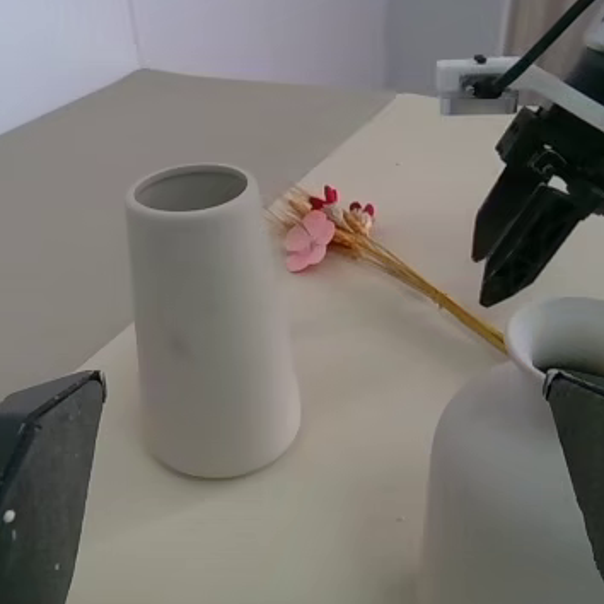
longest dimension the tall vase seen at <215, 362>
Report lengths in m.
0.148 m
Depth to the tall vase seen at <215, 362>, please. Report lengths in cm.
30.0 cm
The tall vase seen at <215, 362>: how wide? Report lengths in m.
0.069 m
